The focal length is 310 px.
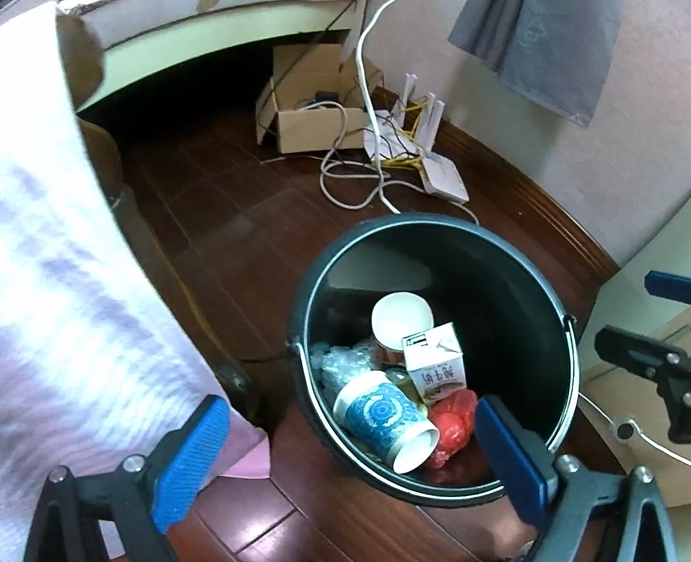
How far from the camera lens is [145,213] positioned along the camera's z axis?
562 mm

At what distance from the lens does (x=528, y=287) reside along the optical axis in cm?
26.6

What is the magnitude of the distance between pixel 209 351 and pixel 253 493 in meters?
0.201

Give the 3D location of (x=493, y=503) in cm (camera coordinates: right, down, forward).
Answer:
(22.6, 32.9, 34.0)

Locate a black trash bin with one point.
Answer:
(534, 296)

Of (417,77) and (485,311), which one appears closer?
(485,311)

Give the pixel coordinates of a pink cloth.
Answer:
(28, 269)

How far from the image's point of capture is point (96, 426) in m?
0.083

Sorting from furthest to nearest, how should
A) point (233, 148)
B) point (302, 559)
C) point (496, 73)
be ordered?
point (233, 148) > point (496, 73) > point (302, 559)

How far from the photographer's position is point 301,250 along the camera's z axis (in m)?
0.547

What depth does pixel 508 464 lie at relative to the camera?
75mm

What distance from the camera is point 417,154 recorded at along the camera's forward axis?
26.45 inches

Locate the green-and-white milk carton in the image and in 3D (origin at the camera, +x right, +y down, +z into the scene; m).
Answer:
(434, 362), at (0.082, 0.074, 0.271)

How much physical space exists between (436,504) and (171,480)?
158mm

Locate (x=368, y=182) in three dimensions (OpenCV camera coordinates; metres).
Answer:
(0.050, -0.218, 0.658)

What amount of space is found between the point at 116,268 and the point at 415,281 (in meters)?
0.309

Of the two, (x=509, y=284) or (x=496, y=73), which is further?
(x=496, y=73)

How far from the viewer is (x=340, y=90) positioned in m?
0.783

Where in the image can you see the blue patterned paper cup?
(383, 417)

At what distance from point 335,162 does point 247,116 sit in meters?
0.356

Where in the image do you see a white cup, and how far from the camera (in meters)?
(402, 315), 0.338 meters

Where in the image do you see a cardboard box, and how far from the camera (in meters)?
(306, 117), 0.616 meters

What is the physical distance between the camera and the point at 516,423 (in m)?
0.083
